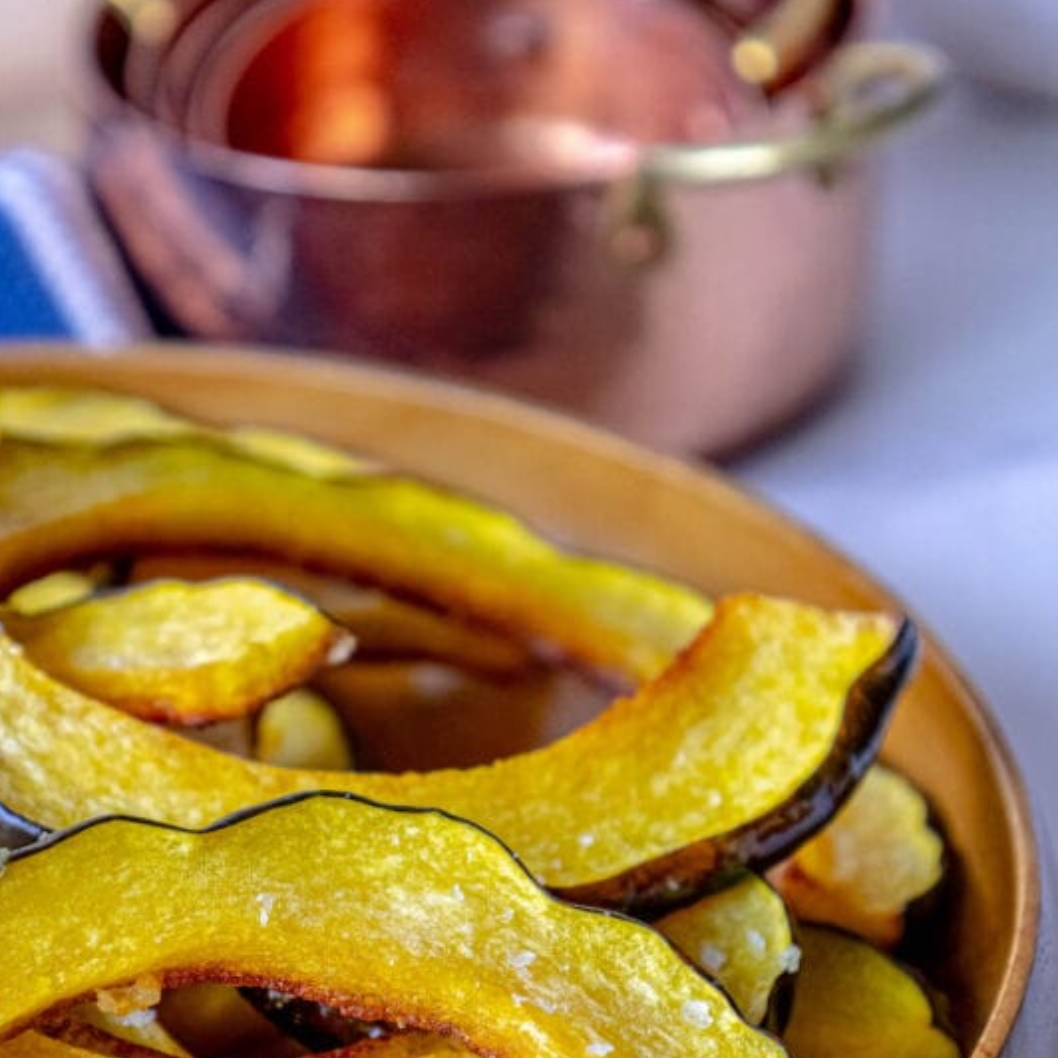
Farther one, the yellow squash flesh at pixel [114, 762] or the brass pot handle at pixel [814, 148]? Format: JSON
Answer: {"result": "brass pot handle"}
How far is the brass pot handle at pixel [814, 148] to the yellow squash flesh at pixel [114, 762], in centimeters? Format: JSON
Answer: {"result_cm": 16.0}
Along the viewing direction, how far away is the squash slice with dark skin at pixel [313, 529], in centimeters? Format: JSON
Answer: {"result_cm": 36.2}
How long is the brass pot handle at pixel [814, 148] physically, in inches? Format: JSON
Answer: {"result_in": 1.8}
